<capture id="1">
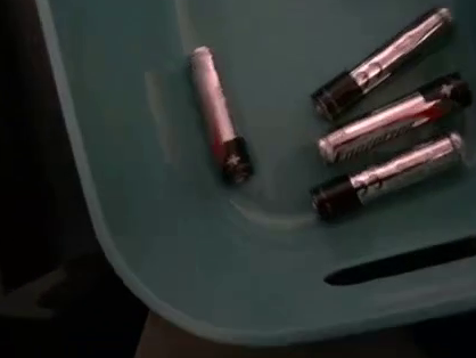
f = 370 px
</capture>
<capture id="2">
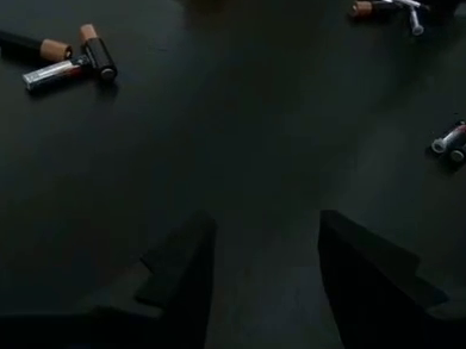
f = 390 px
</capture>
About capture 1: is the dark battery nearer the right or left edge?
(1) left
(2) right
2
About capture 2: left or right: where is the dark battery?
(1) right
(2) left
2
